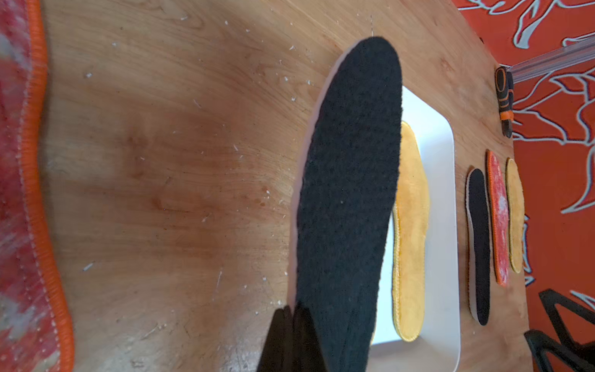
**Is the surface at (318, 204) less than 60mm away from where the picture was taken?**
no

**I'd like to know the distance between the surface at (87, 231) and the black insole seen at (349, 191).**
approximately 139mm

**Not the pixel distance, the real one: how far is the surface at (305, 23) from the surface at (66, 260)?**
approximately 255mm

